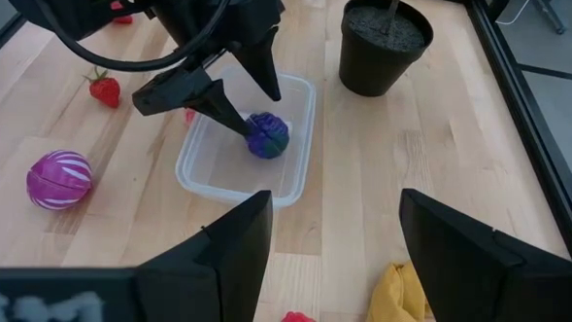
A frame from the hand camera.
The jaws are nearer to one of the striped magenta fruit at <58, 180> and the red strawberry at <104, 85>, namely the striped magenta fruit.
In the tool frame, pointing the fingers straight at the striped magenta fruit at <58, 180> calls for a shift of 22.7 cm to the left and 6.7 cm down.
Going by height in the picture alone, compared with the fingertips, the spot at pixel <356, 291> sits lower.
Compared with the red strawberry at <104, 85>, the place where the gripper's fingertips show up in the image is lower.
